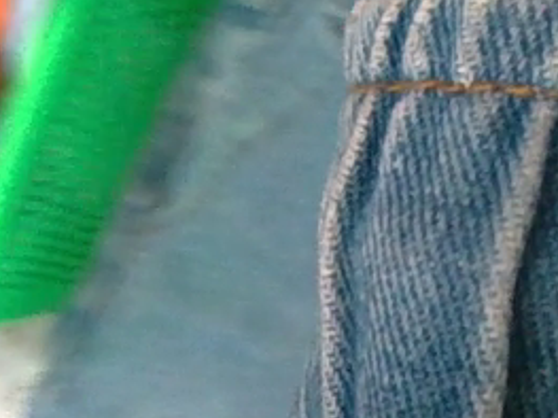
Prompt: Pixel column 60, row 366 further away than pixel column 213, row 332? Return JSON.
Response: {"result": true}

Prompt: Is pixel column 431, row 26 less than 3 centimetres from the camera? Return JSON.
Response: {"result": false}

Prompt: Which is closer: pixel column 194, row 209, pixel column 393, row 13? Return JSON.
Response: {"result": "pixel column 393, row 13"}

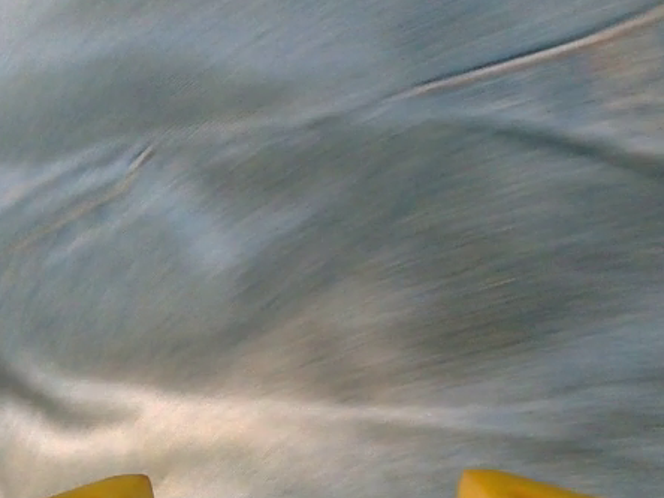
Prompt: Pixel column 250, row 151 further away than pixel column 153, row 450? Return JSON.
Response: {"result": false}

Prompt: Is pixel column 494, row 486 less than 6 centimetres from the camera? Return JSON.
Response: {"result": false}

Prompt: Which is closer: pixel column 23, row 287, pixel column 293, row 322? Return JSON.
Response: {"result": "pixel column 293, row 322"}

